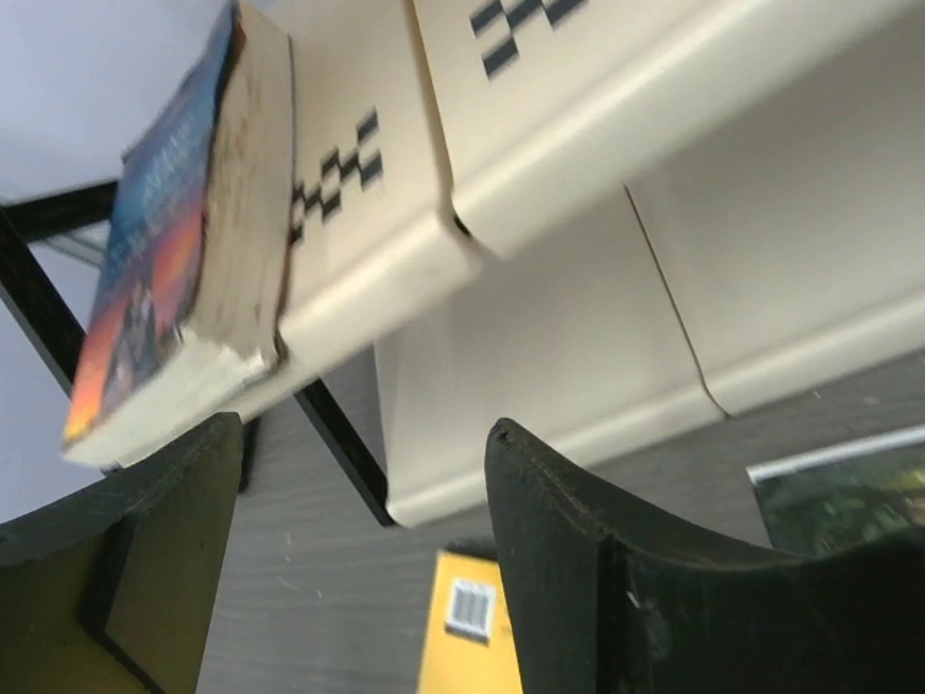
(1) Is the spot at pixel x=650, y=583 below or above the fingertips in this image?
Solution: The spot at pixel x=650, y=583 appears below the fingertips in the image.
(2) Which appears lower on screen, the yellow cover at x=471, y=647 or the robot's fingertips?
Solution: The yellow cover at x=471, y=647 is lower in the photo.
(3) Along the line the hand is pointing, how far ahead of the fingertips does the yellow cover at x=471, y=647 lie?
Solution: The remaining forward travel before the fingers are even with the yellow cover is 2.0cm.
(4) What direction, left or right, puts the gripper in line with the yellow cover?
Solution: Compared with the jaws, the yellow cover is off to the right.
